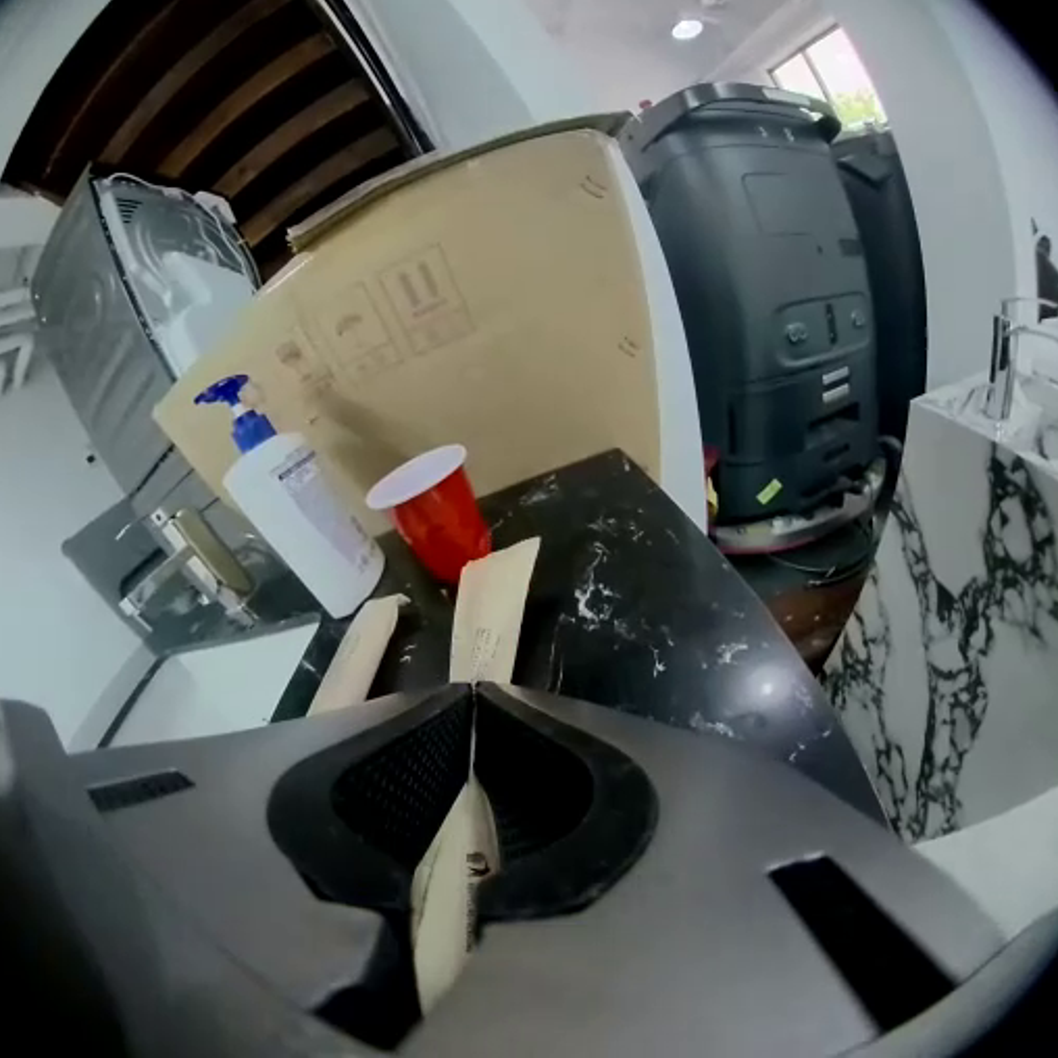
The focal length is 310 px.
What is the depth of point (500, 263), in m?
0.184
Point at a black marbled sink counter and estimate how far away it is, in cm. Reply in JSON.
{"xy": [655, 598], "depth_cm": 14.7}
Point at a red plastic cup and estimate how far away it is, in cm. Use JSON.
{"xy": [436, 513], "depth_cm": 18.7}
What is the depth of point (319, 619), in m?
0.263
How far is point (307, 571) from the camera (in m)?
0.224
